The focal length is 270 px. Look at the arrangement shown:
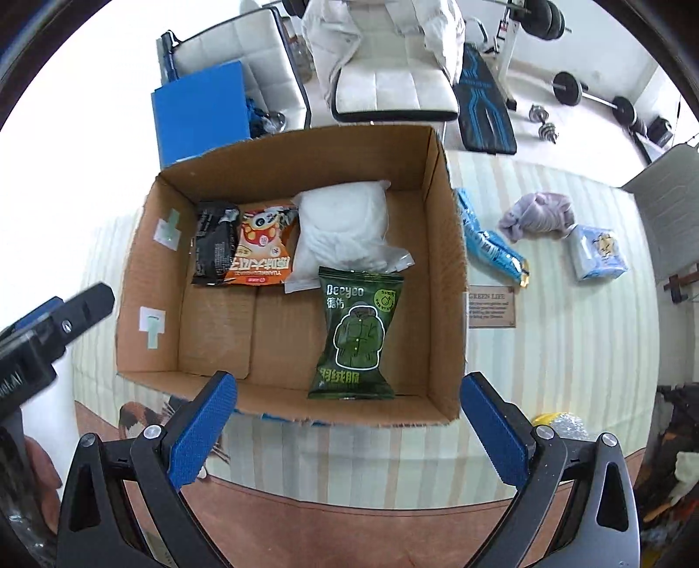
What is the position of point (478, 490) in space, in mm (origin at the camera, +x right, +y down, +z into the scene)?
(165, 244, 243)

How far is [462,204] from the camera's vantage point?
0.291 meters

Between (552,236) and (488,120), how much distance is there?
1.153m

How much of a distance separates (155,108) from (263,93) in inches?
14.99

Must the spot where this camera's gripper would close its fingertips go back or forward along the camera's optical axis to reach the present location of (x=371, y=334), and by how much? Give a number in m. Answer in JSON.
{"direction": "forward", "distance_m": 0.117}

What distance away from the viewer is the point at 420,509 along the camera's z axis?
0.815 ft

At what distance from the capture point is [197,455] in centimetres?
6.5

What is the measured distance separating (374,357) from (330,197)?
0.164 m

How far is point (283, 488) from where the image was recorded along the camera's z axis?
0.276 m

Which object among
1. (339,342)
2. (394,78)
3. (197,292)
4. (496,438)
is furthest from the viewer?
(394,78)

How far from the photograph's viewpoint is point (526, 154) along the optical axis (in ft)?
3.499

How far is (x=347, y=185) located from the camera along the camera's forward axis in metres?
0.268

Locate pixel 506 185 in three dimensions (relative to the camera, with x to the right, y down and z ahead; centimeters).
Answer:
(22.7, -15.8, 31.0)

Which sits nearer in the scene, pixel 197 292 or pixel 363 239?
pixel 363 239

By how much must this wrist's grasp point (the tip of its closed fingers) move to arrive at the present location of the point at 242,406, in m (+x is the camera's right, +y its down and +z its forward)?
(-0.087, 0.054, 0.066)

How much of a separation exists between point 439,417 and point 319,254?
181mm

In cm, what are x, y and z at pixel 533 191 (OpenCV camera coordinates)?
(27.2, -15.5, 30.3)

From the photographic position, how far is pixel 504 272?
291 millimetres

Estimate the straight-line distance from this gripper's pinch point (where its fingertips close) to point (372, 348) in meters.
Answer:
0.116

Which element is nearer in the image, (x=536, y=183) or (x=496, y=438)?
(x=496, y=438)

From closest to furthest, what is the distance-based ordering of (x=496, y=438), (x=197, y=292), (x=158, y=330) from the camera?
(x=496, y=438) < (x=158, y=330) < (x=197, y=292)

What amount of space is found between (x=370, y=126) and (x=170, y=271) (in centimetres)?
30.4

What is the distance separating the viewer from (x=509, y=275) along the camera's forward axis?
0.905 feet

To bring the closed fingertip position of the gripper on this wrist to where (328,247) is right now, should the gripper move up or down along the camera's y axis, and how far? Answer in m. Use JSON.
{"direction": "up", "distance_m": 0.083}

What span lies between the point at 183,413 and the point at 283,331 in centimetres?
23.9

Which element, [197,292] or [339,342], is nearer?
[339,342]

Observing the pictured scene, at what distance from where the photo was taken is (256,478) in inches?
11.10
